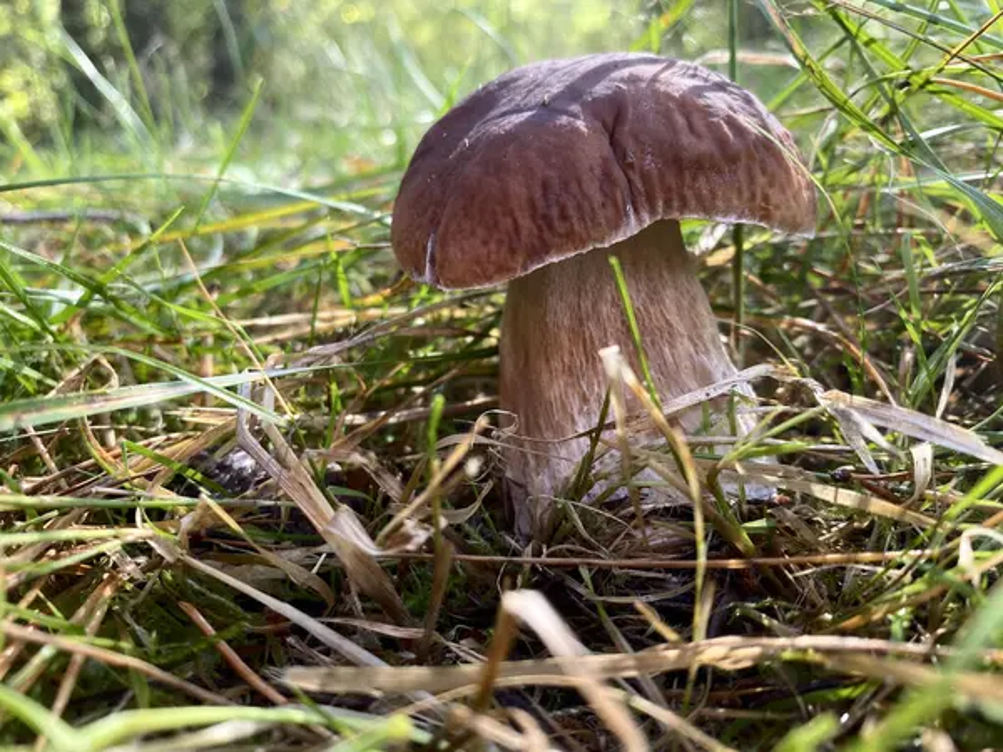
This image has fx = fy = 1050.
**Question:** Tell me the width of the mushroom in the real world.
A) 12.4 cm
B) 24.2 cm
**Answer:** A

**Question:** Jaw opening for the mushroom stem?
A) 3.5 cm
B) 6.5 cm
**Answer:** B

